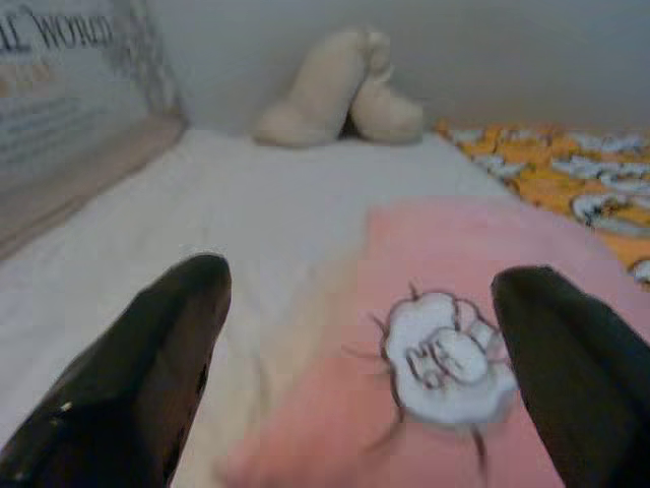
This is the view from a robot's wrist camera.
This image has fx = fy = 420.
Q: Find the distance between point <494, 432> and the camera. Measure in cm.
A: 18.5 centimeters.
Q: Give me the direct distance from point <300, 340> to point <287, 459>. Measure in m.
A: 0.223 meters.
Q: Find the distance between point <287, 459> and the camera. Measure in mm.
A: 196 millimeters.
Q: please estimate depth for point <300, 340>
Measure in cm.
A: 41.9 centimeters.
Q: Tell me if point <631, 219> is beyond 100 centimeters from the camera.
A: No.
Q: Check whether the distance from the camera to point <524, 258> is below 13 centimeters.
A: No.
